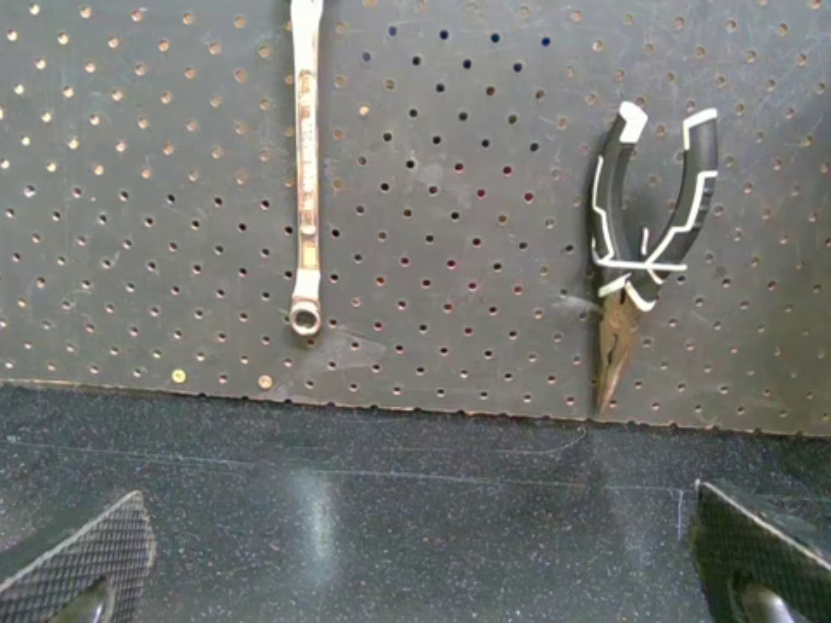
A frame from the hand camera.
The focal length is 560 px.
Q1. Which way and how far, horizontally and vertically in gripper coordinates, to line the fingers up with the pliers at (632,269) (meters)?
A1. It's 0.100 m right and 0.031 m down in the gripper's frame.

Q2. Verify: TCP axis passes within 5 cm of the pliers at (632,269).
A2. no

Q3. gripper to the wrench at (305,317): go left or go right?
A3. Hmm, left.

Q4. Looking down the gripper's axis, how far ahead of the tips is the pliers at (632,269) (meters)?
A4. 0.195 m forward.

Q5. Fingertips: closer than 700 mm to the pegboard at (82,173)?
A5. yes

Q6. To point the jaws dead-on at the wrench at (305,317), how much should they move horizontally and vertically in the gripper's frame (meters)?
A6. In the gripper's frame, pointing the fingers straight at the wrench at (305,317) calls for a shift of 0.073 m left and 0.073 m down.

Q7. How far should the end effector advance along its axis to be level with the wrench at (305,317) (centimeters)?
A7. Still 21.4 cm.

